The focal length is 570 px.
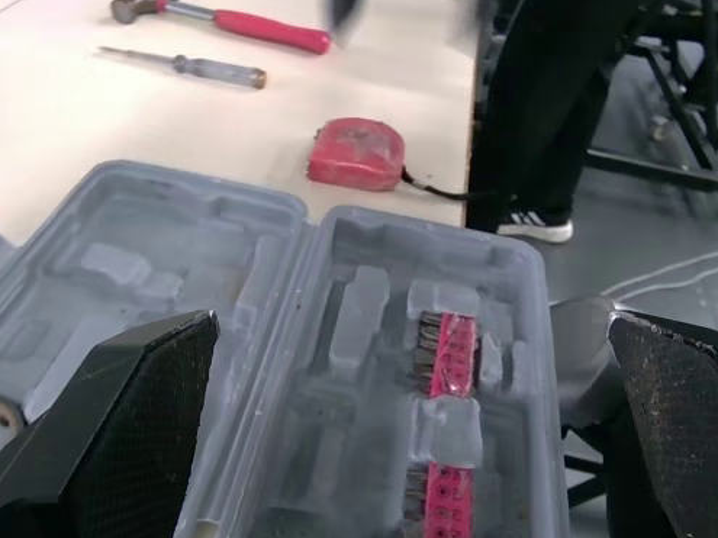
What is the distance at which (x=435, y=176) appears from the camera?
0.40 m

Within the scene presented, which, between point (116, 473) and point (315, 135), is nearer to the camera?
point (116, 473)

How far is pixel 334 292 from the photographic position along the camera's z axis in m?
0.28

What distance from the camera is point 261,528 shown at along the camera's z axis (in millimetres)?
195

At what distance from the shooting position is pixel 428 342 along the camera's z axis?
0.27 metres

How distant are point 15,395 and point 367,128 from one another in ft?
0.86

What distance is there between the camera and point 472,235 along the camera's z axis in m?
0.31

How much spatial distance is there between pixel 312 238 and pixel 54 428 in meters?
0.24

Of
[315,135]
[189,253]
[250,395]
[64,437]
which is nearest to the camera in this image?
[64,437]

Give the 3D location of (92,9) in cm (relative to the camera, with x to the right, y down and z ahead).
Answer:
(-23.0, -22.3, 49.4)

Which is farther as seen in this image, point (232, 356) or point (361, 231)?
point (361, 231)

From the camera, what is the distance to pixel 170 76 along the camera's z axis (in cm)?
43.2

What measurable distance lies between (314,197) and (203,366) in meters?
0.27

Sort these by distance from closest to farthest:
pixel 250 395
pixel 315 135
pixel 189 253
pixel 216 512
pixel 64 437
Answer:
pixel 64 437 < pixel 216 512 < pixel 250 395 < pixel 189 253 < pixel 315 135

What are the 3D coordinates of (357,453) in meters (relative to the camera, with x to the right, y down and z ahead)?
(-0.001, 0.074, 0.228)

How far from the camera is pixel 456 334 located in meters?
0.27

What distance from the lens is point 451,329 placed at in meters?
0.27

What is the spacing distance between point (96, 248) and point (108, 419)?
9.26 inches

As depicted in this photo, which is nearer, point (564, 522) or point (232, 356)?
point (564, 522)

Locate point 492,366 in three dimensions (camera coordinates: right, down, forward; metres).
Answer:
(0.061, 0.044, 0.260)

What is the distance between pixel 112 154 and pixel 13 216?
73mm

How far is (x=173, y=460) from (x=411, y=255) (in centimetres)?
24.4

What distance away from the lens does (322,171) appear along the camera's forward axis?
1.195 ft
